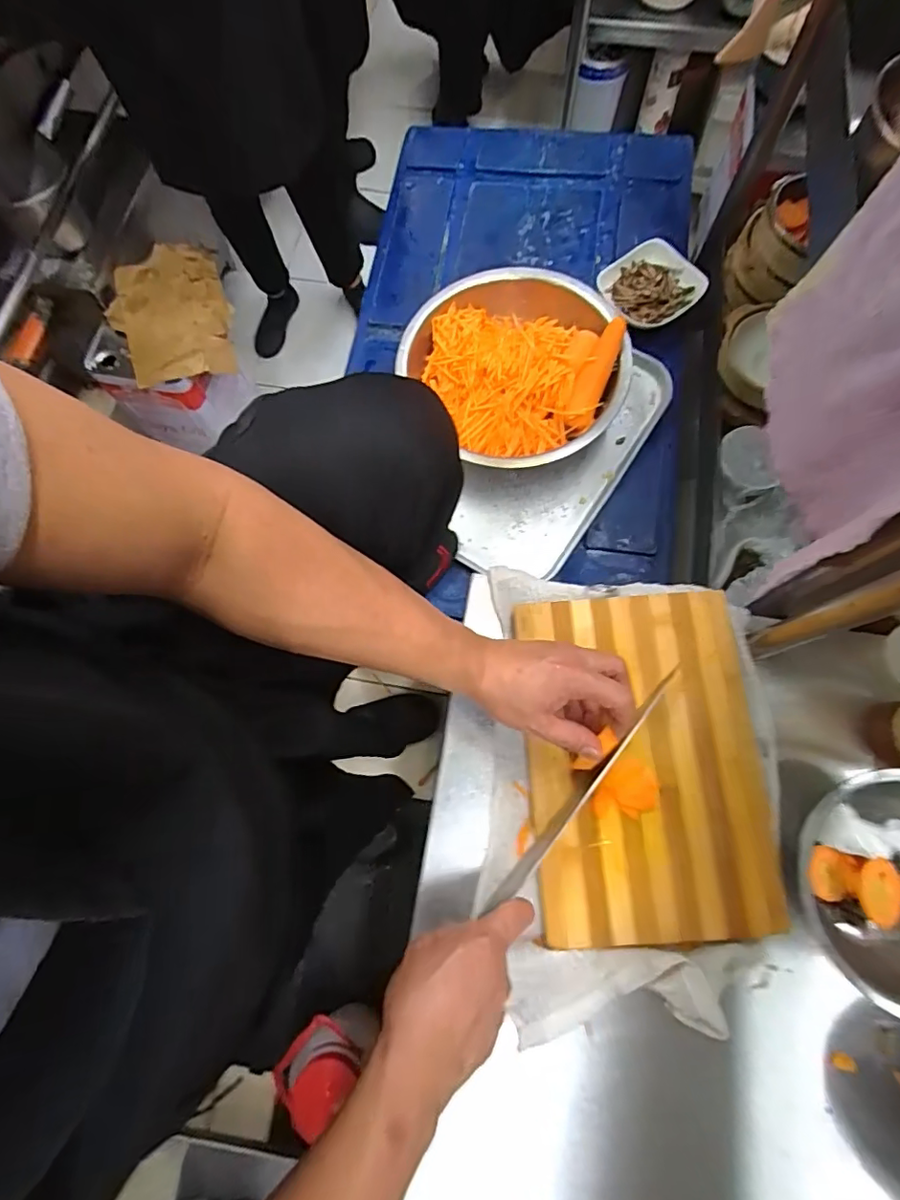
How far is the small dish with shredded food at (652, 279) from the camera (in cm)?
93.9
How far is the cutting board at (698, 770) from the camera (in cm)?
49.3
